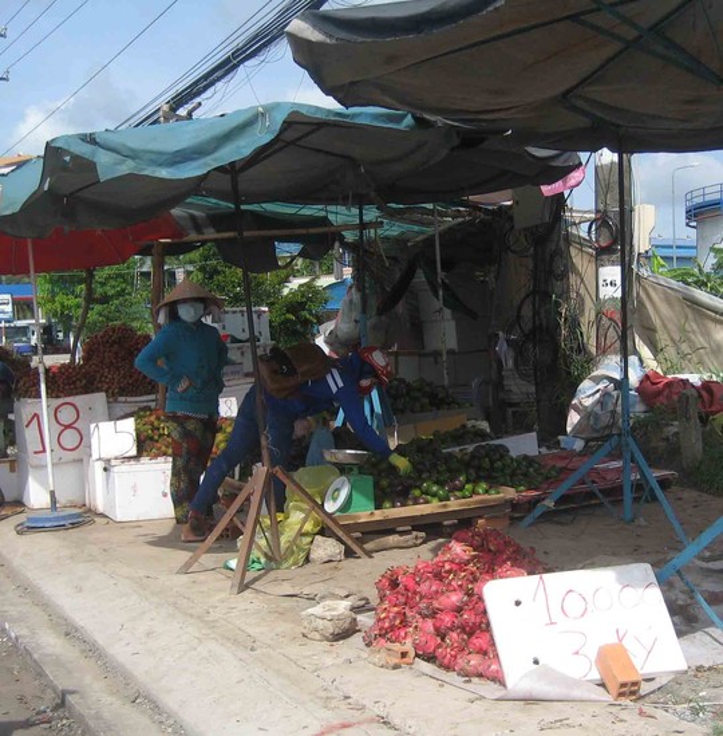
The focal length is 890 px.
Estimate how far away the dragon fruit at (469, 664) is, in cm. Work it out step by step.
Opposite edges: (454, 665), (486, 665)
True size ≈ 14.0 cm
Size in pixels = 486 − 454 = 32 px
Depth = focal length × true size ÷ size in pixels = 890 × 14.0 ÷ 32 = 389.4 cm
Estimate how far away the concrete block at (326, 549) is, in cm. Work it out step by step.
Opposite edges: (309, 549), (344, 549)
True size ≈ 23.1 cm
Size in pixels = 344 − 309 = 35 px
Depth = focal length × true size ÷ size in pixels = 890 × 23.1 ÷ 35 = 587.4 cm
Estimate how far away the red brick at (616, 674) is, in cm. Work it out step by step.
Opposite edges: (603, 645), (631, 698)
True size ≈ 24.6 cm
Size in pixels = √((631 − 603)² + (698 − 645)²) = 60 px
Depth = focal length × true size ÷ size in pixels = 890 × 24.6 ÷ 60 = 364.9 cm
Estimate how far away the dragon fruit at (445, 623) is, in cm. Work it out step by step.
Opposite edges: (432, 623), (457, 623)
True size ≈ 11.6 cm
Size in pixels = 457 − 432 = 25 px
Depth = focal length × true size ÷ size in pixels = 890 × 11.6 ÷ 25 = 413.0 cm
